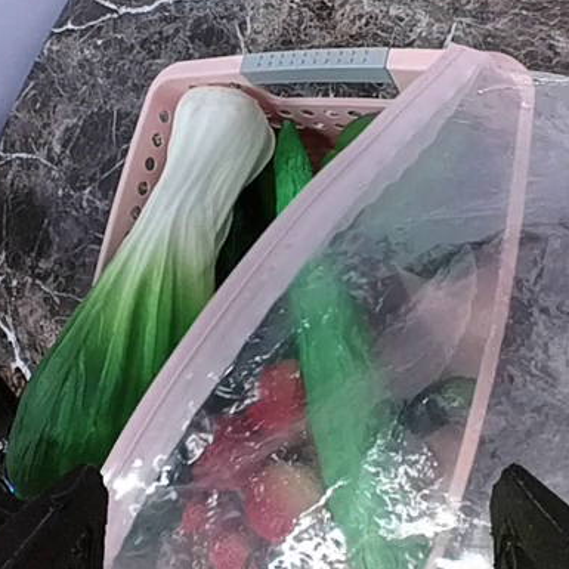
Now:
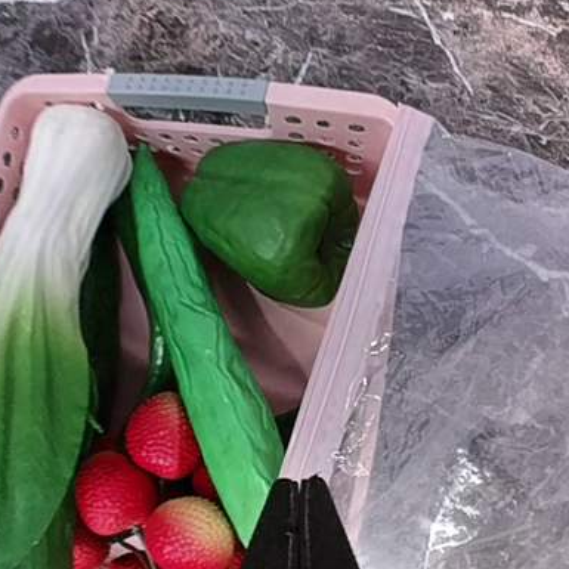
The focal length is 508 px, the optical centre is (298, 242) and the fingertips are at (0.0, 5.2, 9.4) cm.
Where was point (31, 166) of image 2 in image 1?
[172, 143]
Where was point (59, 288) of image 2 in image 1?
[193, 254]
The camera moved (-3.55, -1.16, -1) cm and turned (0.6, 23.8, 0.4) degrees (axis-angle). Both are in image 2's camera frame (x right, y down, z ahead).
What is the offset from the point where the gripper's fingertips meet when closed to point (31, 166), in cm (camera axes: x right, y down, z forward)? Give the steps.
In image 1: (172, 143)
Lens distortion: too large to triangulate
Depth: about 21.6 cm
Right of the camera: about -12.6 cm
Down from the camera: about -3.6 cm
From the fingertips = (right, down, depth) - fingertips = (-12.6, -3.6, 21.6) - (0.0, 5.2, 9.4) = (-12.6, -8.8, 12.2) cm
Is that point where the fingertips would close? no
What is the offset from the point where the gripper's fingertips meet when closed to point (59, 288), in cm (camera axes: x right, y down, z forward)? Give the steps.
In image 1: (193, 254)
Lens distortion: too large to triangulate
Depth: about 20.6 cm
Right of the camera: about -10.5 cm
Down from the camera: about 2.1 cm
From the fingertips = (right, down, depth) - fingertips = (-10.5, 2.1, 20.6) - (0.0, 5.2, 9.4) = (-10.5, -3.1, 11.2) cm
Is that point where the fingertips would close? no
